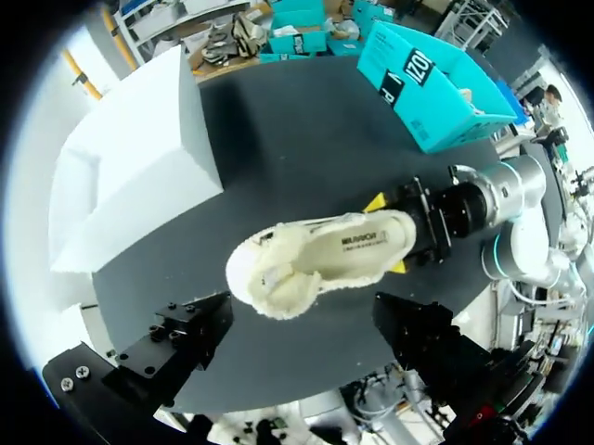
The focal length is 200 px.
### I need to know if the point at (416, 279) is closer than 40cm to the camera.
Yes.

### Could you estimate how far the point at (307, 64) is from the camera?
Close to 35.1cm.

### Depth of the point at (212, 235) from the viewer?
That's 27.1cm.

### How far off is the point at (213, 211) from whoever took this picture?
27.7cm, roughly.

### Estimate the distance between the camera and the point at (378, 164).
31.6cm.

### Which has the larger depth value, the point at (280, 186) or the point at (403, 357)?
the point at (280, 186)

